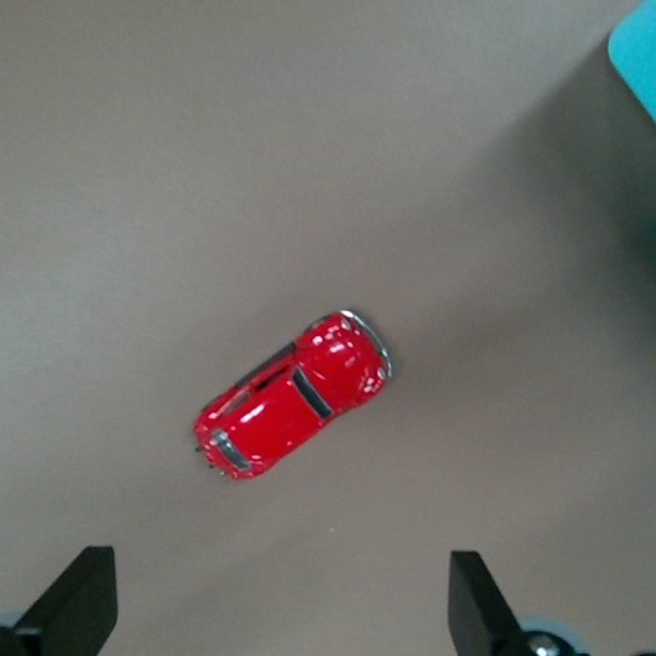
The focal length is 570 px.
**Looking at the picture, what's the actual width of the red beetle toy near column 336, row 367, in centimetres?**
roughly 4.5 centimeters

**how big is the red beetle toy near column 336, row 367 lengthwise
(Unit: centimetres)**
roughly 10.9 centimeters

**distance from camera to the red beetle toy near column 336, row 367, in centimetres?**
roughly 28.2 centimeters

